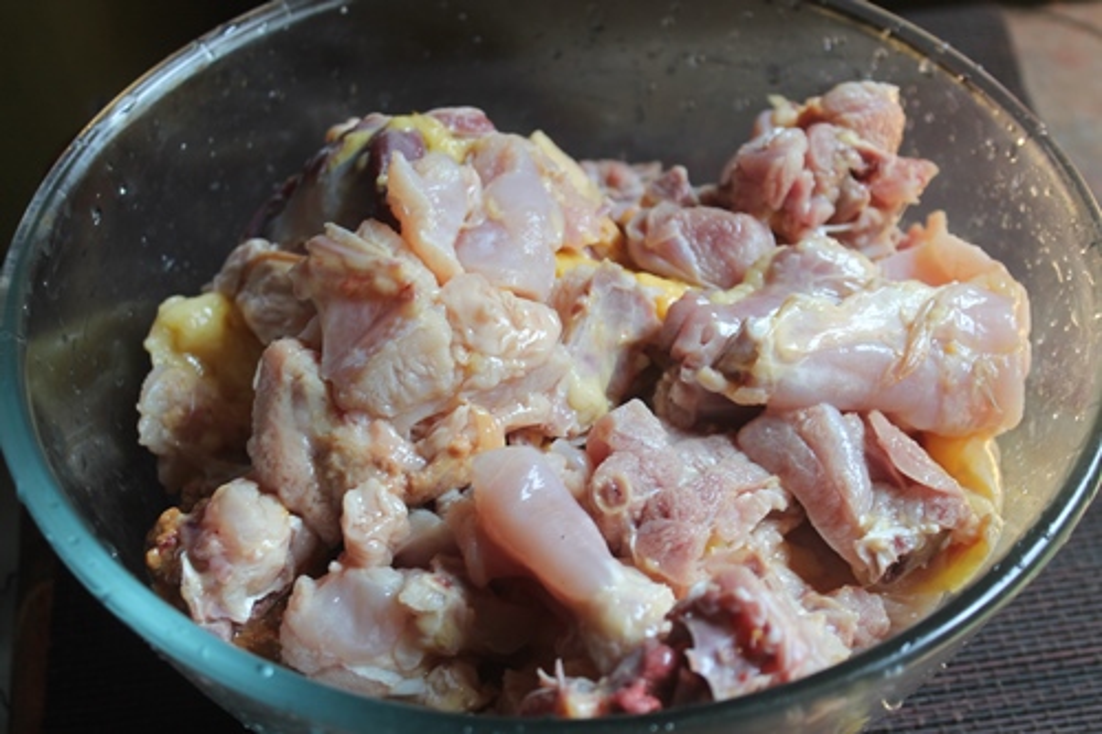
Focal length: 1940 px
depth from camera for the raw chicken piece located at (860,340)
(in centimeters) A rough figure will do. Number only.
42
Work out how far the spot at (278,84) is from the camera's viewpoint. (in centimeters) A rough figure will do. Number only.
51
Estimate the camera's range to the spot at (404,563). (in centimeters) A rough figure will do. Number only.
41
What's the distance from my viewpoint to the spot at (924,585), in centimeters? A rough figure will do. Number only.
42
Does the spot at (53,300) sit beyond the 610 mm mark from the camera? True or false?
False
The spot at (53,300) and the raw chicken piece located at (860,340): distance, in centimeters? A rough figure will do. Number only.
18
